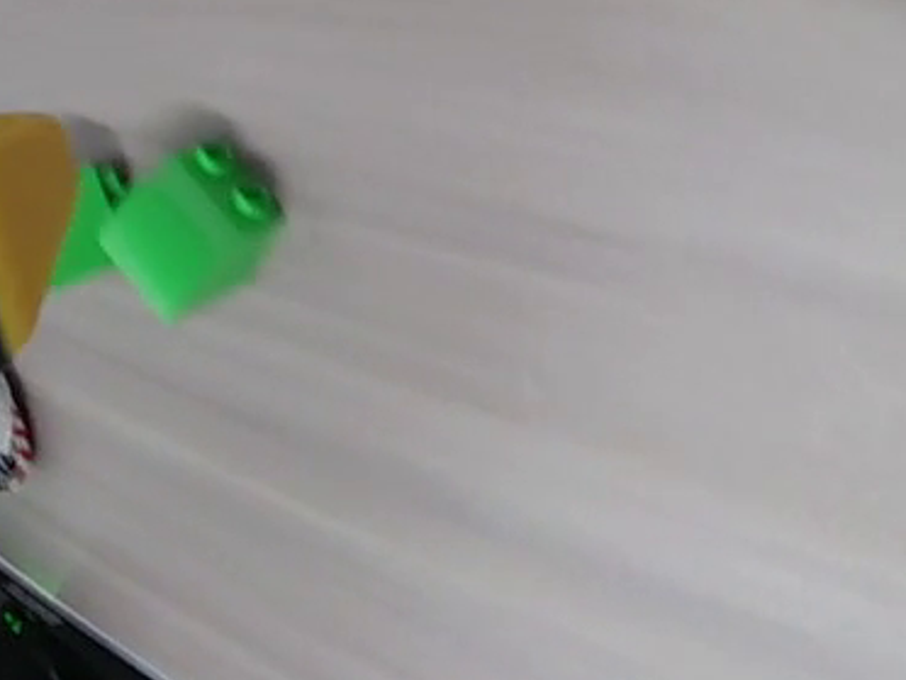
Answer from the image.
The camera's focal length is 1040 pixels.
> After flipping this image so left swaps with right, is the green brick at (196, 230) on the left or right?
right
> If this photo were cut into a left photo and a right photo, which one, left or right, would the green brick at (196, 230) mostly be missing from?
right
